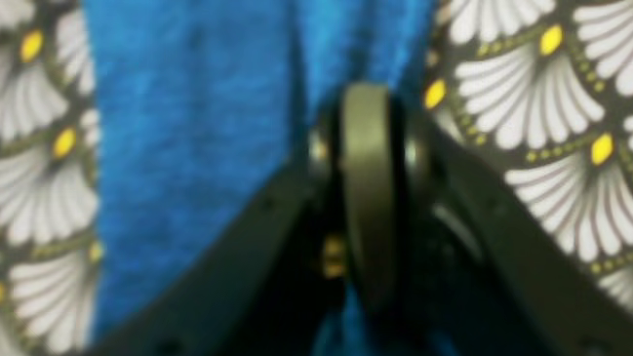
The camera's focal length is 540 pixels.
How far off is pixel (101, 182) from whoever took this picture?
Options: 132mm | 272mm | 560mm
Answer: 132mm
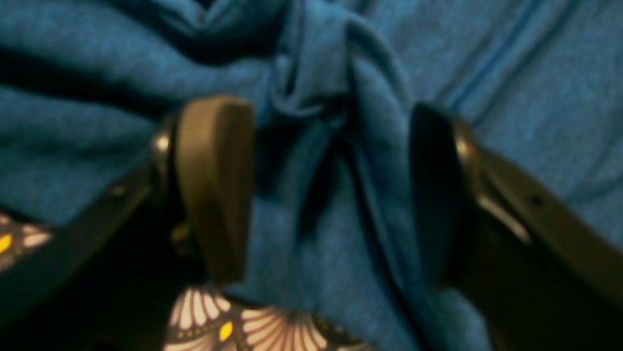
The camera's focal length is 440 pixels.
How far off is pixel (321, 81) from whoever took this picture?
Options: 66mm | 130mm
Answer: 130mm
